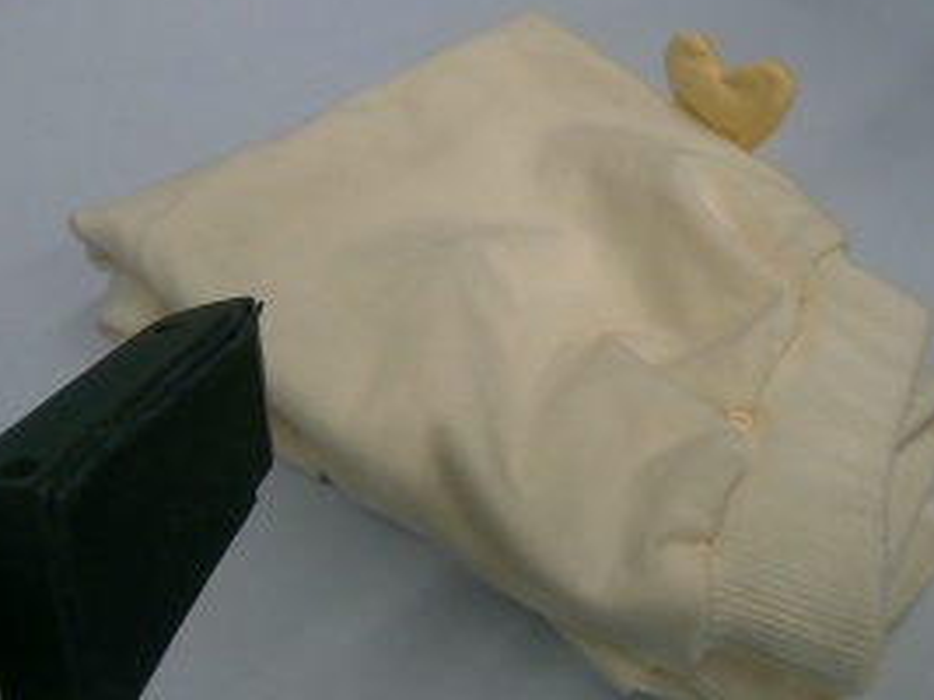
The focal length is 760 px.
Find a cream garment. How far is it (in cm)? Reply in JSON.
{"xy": [599, 376], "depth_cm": 15.9}
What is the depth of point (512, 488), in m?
0.13
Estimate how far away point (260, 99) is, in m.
0.26
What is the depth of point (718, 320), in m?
0.18
